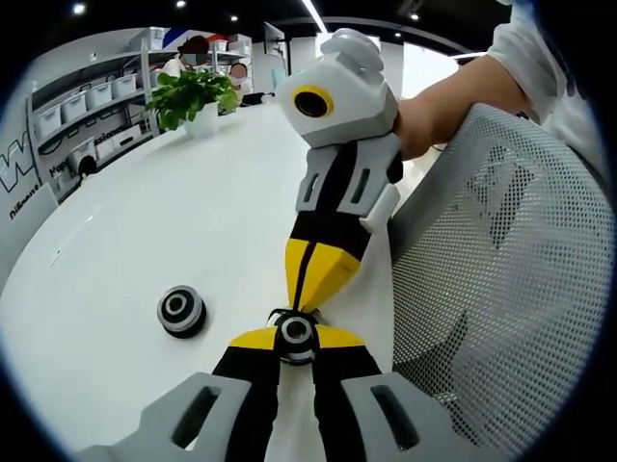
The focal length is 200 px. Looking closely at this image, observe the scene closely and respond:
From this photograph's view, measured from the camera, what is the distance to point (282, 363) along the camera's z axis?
121 mm

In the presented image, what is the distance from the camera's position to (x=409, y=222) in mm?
218

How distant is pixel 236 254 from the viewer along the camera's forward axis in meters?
0.198

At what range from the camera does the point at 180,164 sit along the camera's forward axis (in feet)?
1.392

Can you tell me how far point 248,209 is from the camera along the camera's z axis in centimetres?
25.8

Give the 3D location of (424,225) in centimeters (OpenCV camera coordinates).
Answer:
(13.3, -1.0, 19.7)

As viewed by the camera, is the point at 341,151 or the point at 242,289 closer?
the point at 341,151

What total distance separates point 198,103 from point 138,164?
0.301 metres

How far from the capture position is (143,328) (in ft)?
0.417

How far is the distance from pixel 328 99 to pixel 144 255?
25.5cm

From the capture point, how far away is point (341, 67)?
8.5 cm

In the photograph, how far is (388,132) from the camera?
0.381ft

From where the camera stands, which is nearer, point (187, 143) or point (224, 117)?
point (187, 143)

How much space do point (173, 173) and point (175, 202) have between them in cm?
15.9

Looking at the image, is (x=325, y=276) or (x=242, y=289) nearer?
(x=325, y=276)

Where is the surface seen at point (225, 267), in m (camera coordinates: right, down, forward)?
(-0.076, 0.031, 0.186)

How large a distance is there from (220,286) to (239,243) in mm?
55
